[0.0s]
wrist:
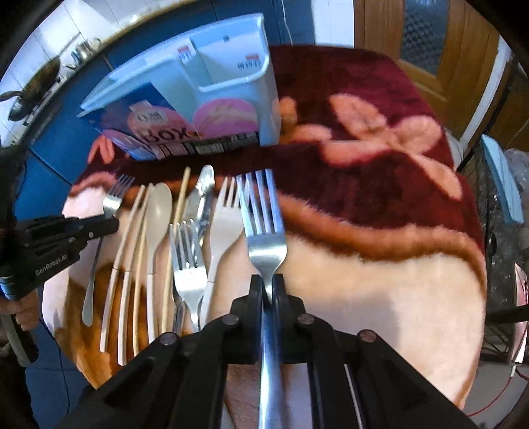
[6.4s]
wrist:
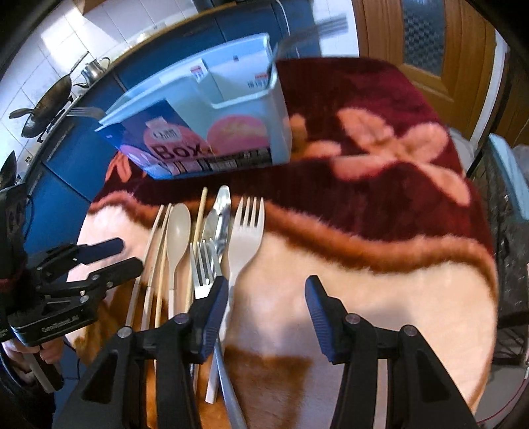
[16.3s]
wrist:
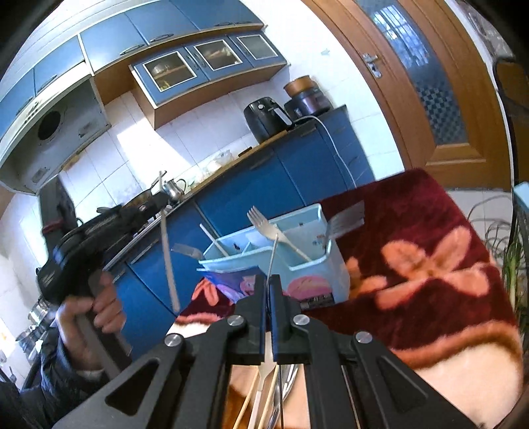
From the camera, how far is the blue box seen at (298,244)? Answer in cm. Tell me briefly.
Maybe 27.0 cm.
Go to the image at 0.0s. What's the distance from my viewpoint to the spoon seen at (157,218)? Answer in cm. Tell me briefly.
Looks like 15.5 cm.
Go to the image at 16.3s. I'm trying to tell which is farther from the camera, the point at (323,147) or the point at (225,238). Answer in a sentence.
That would be the point at (323,147).
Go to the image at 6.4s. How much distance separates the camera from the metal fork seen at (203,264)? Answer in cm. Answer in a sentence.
The camera is 15.2 cm from the metal fork seen at (203,264).
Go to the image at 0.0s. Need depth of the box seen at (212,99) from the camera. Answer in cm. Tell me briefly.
12.1 cm.
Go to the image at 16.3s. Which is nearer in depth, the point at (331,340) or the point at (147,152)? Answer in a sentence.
The closer one is the point at (331,340).
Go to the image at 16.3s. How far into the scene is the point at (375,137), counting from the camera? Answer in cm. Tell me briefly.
Approximately 119.4 cm.
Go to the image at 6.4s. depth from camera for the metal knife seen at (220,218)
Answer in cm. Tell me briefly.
Depth: 16.9 cm.
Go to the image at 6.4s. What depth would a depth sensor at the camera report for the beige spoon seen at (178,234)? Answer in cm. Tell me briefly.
Depth: 17.2 cm.
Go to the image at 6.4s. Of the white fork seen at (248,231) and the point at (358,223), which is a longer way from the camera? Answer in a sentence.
I'd go with the white fork seen at (248,231).
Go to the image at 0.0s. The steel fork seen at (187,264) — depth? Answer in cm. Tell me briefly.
Maybe 13.5 cm.
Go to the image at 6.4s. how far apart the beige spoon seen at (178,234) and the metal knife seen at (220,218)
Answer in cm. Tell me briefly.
Roughly 4.3 cm.
